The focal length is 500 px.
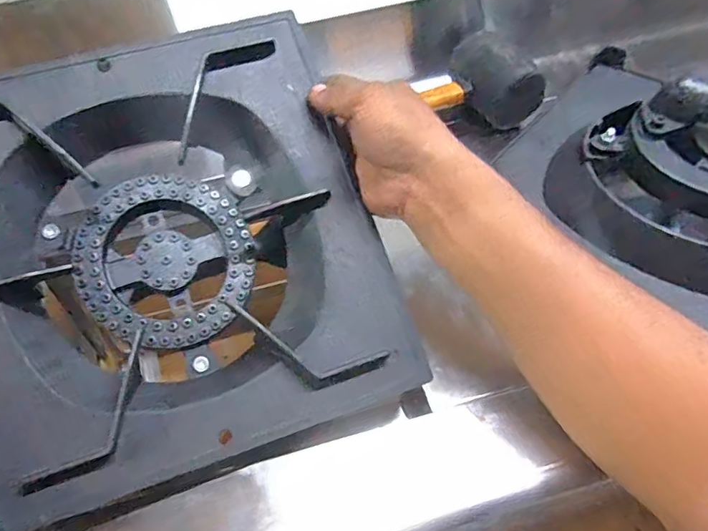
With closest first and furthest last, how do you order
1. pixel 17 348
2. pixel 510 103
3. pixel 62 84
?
pixel 17 348, pixel 62 84, pixel 510 103

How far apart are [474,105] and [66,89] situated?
1.286 ft

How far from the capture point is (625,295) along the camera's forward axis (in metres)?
0.316

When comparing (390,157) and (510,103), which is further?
(510,103)

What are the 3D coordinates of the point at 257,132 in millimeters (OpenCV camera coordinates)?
(-75, -98, 376)

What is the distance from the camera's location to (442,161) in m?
0.330

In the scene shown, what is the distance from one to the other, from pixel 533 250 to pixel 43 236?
326 mm

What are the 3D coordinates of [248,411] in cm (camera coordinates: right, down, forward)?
(-7.1, 9.7, 31.2)

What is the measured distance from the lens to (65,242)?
1.106ft

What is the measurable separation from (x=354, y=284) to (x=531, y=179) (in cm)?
22.3

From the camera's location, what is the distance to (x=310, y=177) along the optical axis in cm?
37.1

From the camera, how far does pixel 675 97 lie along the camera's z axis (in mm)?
445

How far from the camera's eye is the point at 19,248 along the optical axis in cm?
31.3

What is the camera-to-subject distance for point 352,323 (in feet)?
1.148

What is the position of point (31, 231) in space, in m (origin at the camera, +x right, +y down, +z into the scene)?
(-0.229, -0.025, 0.325)

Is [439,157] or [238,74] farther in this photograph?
[238,74]

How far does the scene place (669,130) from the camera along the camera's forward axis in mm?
443

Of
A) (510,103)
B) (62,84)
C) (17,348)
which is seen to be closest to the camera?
(17,348)

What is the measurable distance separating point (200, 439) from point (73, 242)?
172 millimetres

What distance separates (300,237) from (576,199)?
0.785ft

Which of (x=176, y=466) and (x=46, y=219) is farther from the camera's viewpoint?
(x=46, y=219)

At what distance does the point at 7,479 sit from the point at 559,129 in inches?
21.73

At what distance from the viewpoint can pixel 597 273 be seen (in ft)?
1.054
